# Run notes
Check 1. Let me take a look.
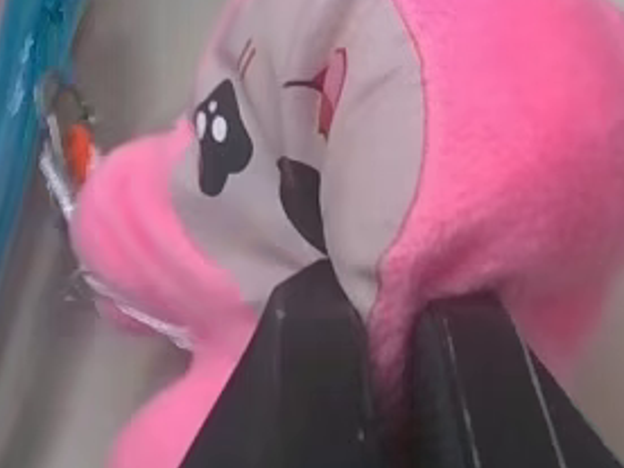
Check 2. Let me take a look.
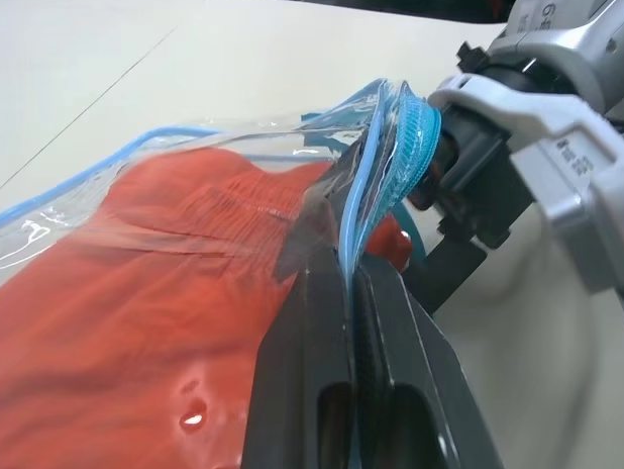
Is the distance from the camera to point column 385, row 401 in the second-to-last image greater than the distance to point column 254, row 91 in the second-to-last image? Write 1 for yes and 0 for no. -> 0
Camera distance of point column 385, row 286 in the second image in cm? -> 7.4 cm
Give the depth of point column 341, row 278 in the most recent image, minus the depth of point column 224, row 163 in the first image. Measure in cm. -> -4.5 cm
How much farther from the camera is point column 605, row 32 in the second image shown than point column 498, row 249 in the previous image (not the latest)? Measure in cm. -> 7.1 cm
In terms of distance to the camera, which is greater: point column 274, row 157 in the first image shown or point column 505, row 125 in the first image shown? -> Point column 274, row 157 in the first image shown
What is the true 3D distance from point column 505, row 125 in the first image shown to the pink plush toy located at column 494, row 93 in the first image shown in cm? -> 0.3 cm
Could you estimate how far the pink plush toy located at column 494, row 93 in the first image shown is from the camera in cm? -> 8.4 cm
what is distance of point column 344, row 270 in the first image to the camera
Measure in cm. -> 8.2 cm
